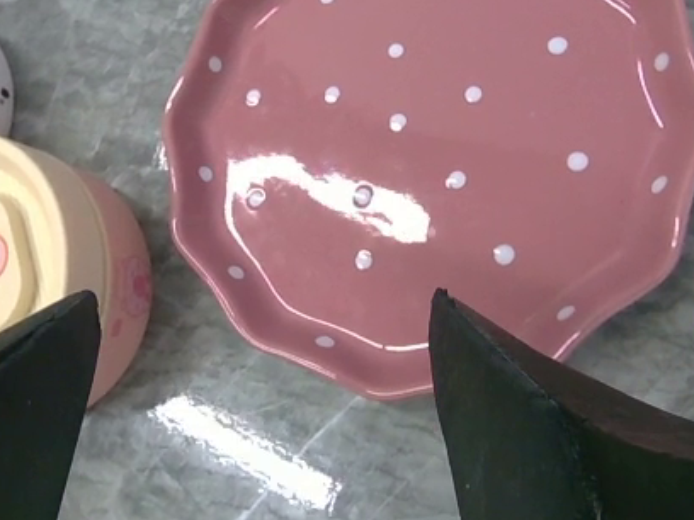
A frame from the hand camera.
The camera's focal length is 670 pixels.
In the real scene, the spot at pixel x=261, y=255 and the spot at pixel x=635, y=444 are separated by 205 millimetres, point to point.
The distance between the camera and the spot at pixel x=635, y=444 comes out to 72 millimetres.
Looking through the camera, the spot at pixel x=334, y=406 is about 259 millimetres away.
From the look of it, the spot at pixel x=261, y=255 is 265 millimetres from the camera.
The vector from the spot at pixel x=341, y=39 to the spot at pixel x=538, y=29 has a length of 75 millimetres.
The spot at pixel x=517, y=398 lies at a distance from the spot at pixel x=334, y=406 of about 172 millimetres.
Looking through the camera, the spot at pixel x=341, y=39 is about 268 millimetres away.
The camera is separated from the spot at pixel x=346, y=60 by 266 millimetres.
